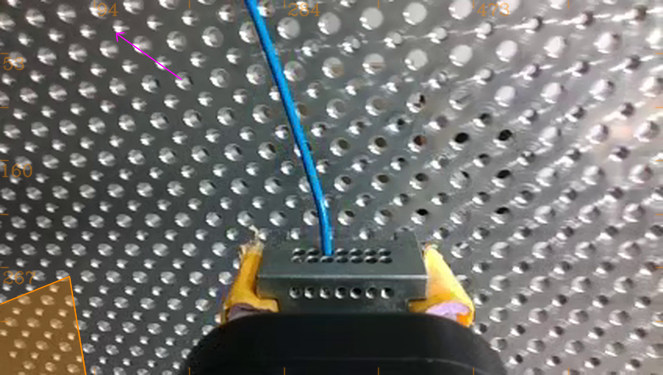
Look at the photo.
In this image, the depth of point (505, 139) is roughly 22.9 cm.
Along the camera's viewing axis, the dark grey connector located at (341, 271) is 11.5 cm out.
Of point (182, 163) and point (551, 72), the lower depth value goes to point (551, 72).
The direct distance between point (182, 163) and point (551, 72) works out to 19.5 cm.
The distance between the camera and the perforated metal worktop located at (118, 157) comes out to 27.5 cm.
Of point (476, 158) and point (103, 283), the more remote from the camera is point (103, 283).
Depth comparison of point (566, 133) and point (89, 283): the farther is point (89, 283).
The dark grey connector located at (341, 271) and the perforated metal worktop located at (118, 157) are 20.9 cm apart.
